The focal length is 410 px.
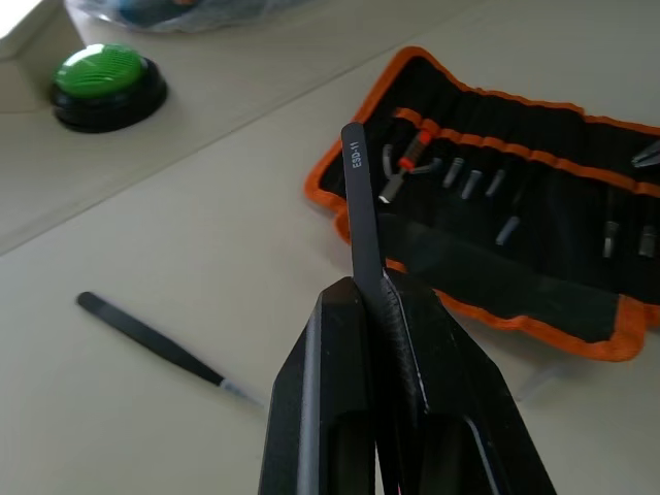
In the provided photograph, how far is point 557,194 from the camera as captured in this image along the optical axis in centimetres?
23.5

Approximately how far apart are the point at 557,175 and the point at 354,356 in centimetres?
23.1

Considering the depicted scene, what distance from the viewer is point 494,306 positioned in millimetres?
188

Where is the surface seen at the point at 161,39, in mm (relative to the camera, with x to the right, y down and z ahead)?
(-156, -191, 372)

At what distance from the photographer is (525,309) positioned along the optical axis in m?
0.185

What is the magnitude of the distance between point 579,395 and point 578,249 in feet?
0.258

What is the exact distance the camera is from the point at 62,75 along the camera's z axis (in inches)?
10.91

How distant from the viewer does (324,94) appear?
30.6 centimetres

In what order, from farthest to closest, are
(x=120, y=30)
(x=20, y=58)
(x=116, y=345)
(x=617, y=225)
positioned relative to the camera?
(x=120, y=30), (x=20, y=58), (x=617, y=225), (x=116, y=345)

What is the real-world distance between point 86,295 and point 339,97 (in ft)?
0.701

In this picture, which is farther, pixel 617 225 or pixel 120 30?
pixel 120 30

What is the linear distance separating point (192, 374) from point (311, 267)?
0.245ft

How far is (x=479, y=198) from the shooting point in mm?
237

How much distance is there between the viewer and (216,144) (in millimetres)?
273

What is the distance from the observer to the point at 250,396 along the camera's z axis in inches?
6.56

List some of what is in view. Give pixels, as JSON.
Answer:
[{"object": "table", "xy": [113, 402]}]

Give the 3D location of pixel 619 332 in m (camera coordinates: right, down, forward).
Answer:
(0.124, 0.037, 0.172)

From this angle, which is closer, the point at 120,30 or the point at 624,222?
the point at 624,222
